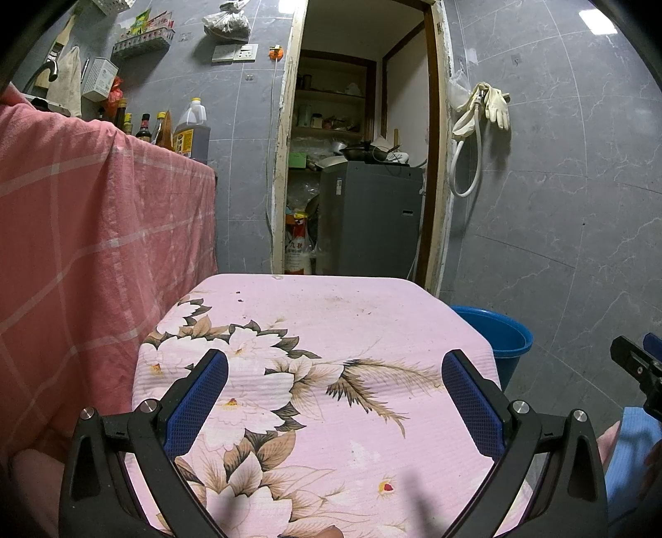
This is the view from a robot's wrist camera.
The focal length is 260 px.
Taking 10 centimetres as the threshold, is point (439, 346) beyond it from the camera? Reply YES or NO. YES
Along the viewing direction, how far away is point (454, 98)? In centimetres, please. About 81.3 centimetres from the camera.
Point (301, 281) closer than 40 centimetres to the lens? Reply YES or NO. NO
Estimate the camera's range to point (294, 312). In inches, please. Estimated at 14.6 inches.
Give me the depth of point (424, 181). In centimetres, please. Around 138.3 centimetres.
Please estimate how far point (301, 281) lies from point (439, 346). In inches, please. Roughly 11.9 inches in a straight line.
